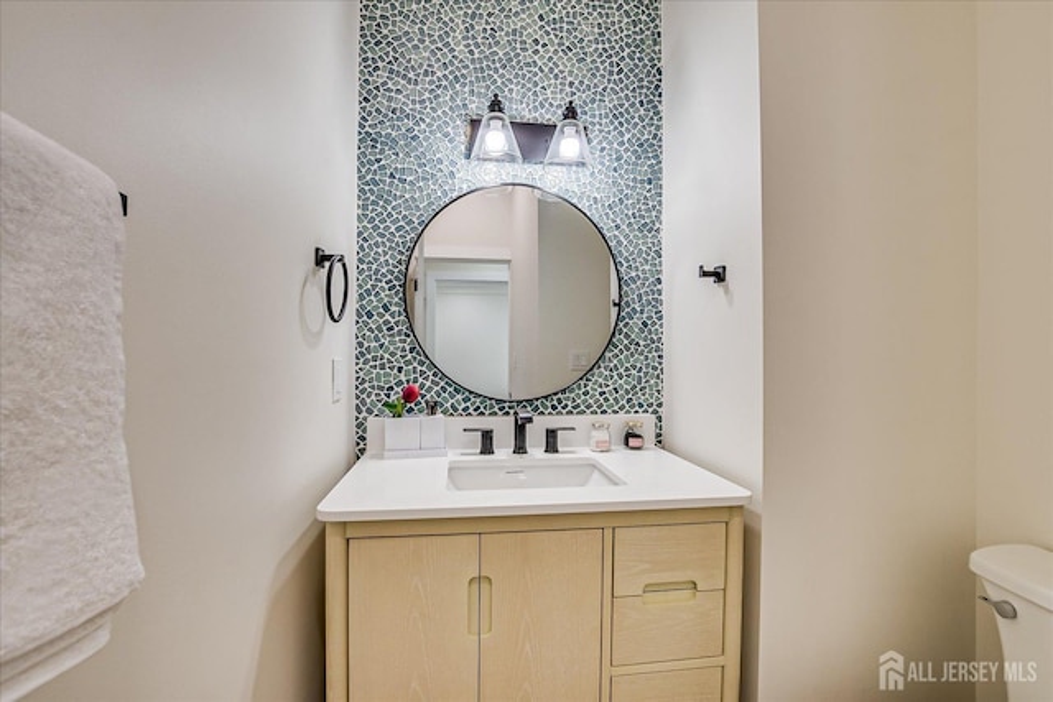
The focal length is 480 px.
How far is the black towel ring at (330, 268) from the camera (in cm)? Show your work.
Edge pixels: (320, 247), (338, 323)
Physical span ≈ 20.9 cm
Apparent span = sqrt((338 - 320)^2 + (323 - 247)^2) = 78 px
Distance = focal length * physical span / apparent span = 480 * 20.9 / 78 = 128.6 cm
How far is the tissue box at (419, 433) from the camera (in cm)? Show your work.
Edge pixels: (384, 437), (445, 435)
Physical span ≈ 21.2 cm
Apparent span = sqrt((445 - 384)^2 + (437 - 435)^2) = 61 px
Distance = focal length * physical span / apparent span = 480 * 21.2 / 61 = 166.8 cm
